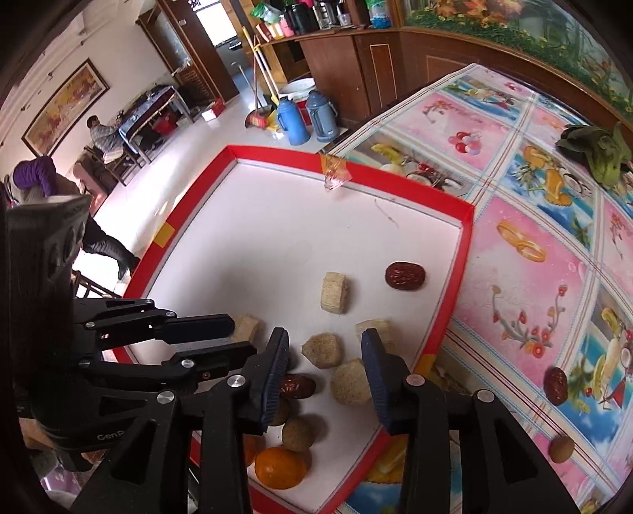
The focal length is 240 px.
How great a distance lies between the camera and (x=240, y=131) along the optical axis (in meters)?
1.98

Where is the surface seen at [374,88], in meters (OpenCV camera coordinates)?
(0.292, -1.054, 1.086)

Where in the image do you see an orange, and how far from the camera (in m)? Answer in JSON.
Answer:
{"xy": [280, 467], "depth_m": 0.110}

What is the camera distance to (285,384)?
141mm

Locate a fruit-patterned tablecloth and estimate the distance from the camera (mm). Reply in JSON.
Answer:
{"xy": [526, 245], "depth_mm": 154}

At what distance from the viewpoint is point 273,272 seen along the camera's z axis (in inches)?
7.51

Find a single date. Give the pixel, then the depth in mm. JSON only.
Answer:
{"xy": [406, 276], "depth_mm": 155}

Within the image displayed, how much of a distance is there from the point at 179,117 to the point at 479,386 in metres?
4.42

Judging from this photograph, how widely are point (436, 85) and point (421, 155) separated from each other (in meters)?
0.20

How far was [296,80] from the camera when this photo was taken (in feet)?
4.86

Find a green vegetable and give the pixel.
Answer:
(597, 154)

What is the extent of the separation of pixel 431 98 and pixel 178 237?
0.38 meters

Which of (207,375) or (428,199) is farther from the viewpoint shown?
(428,199)

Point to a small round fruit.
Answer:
[562,449]

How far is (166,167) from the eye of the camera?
219.6 cm

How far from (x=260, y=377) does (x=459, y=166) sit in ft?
0.82

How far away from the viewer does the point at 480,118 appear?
229 millimetres

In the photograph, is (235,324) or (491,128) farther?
(491,128)

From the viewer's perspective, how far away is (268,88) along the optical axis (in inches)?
61.35

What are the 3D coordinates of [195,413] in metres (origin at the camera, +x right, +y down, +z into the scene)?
(-0.043, 0.047, 0.063)

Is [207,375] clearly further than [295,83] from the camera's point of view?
No

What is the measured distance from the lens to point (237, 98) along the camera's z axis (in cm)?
257.6
